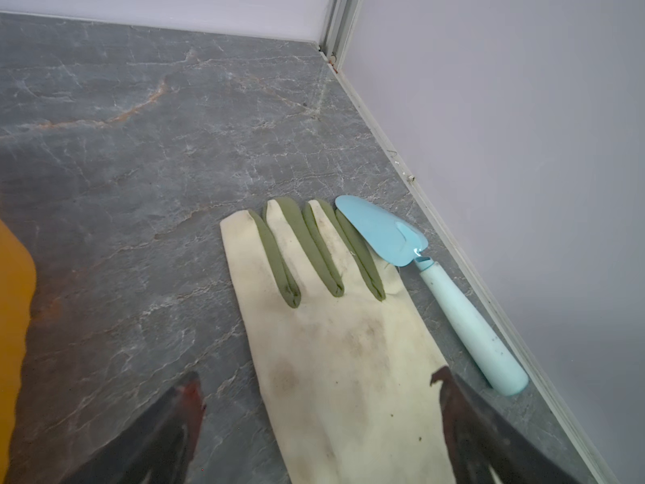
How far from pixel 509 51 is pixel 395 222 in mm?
191

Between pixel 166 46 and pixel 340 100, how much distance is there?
0.213 metres

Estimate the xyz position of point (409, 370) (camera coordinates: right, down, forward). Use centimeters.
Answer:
(6.0, 8.3, 19.1)

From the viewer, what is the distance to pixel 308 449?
6.21 inches

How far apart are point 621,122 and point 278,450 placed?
0.318 metres

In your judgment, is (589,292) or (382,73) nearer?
(589,292)

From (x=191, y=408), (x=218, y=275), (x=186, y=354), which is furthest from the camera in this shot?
(x=218, y=275)

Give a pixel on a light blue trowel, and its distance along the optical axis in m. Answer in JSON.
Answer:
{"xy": [452, 301], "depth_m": 0.220}

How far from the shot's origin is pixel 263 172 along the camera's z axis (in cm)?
25.5

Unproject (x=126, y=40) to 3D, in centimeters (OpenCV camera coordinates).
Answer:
(-21.7, -20.8, 29.2)

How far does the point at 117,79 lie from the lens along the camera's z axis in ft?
0.849

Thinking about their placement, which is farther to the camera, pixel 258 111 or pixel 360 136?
pixel 360 136

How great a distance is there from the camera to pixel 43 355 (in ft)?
0.466

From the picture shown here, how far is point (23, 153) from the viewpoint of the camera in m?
0.194

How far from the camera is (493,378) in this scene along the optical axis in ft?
0.684

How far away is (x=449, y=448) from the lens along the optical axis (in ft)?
0.298

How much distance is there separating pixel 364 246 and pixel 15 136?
280 mm

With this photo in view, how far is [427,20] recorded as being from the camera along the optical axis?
0.321 meters
